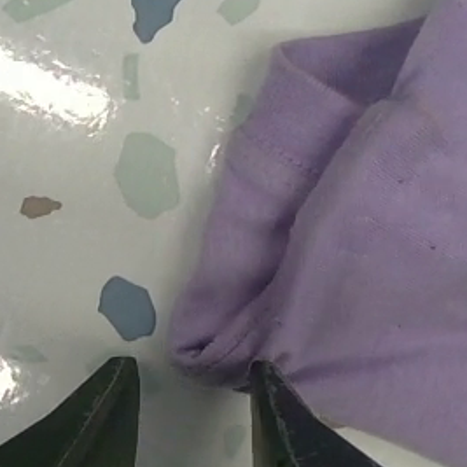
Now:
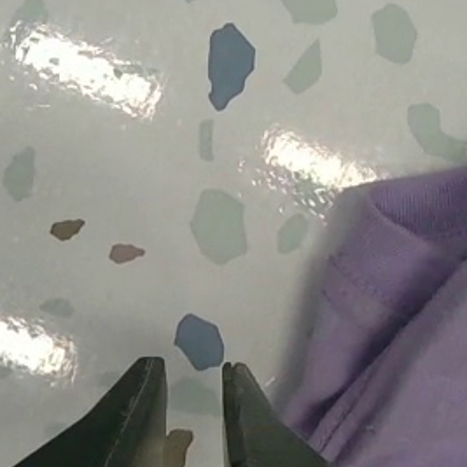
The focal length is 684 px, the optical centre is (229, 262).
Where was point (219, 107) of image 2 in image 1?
[145, 39]
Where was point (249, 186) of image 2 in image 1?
[180, 129]
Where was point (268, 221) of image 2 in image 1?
[203, 168]
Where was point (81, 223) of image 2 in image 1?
out of view
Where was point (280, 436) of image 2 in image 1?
on the gripper
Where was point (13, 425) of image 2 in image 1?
out of view
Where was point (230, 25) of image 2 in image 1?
out of view
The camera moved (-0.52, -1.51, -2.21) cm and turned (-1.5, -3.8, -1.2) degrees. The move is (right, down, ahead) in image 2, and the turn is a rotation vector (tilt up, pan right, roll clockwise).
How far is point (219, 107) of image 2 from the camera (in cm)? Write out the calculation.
Same point in image 1: (145, 39)
Lens distortion: small
Corrected for the turn = (145, 39) rotated by (1.5, 3.8, 1.2) degrees = (195, 19)
Parallax in y = 19 − 107 = -88 px
Pixels from centre = 19 − 262 = -243 px
Depth = (focal length × move down − pixels from centre × move ahead) ÷ parallax = (684 × (-1.51) − (-243) × (-2.21)) ÷ (-88) = (-1032.84 − 537.03) ÷ (-88) = -1569.87 ÷ (-88) = 17.8 cm
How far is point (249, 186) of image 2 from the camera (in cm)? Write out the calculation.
Same point in image 1: (180, 129)
Lens distortion: small
Corrected for the turn = (180, 129) rotated by (1.5, 3.8, 1.2) degrees = (228, 110)
Parallax in y = 110 − 186 = -76 px
Pixels from centre = 110 − 262 = -152 px
Depth = (focal length × move down − pixels from centre × move ahead) ÷ parallax = (684 × (-1.51) − (-152) × (-2.21)) ÷ (-76) = (-1032.84 − 335.92) ÷ (-76) = -1368.76 ÷ (-76) = 18.0 cm
